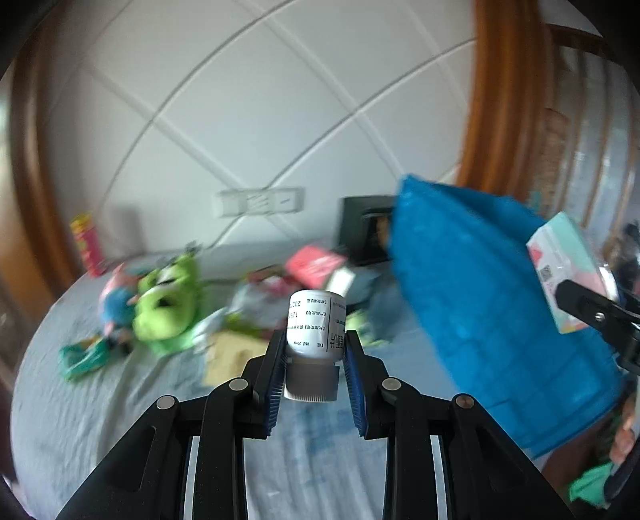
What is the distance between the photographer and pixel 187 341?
42.0 cm

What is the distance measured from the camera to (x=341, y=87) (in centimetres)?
57.1

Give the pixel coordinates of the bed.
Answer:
(100, 408)

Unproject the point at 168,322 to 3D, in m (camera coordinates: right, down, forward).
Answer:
(-0.260, 0.089, 0.375)

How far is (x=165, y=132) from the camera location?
20.14 inches

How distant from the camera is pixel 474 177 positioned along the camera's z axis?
2.424 feet

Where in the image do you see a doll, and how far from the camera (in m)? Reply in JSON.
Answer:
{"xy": [116, 300], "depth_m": 0.395}

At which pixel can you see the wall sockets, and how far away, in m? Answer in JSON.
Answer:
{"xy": [260, 202], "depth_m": 0.720}

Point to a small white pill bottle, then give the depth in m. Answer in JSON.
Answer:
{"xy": [314, 332], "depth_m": 0.105}

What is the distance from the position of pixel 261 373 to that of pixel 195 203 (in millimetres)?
717

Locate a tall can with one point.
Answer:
(86, 244)

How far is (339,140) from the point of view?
671mm

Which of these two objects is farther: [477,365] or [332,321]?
[477,365]

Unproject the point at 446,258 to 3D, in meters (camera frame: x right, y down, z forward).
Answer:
(0.219, -0.022, 0.374)

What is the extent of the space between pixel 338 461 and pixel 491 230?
1.324ft

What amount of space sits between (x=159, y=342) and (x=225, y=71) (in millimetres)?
678

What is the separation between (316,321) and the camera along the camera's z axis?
107 mm

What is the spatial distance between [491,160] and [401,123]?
1.292ft

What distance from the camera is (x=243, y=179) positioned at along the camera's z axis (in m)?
0.666

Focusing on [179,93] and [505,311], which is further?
[179,93]

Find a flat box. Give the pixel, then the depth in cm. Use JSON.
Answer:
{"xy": [230, 356], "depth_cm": 37.8}

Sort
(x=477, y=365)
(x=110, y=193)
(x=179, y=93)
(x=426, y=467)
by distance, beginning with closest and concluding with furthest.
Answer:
(x=426, y=467) < (x=477, y=365) < (x=179, y=93) < (x=110, y=193)

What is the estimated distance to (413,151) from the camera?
0.741 metres
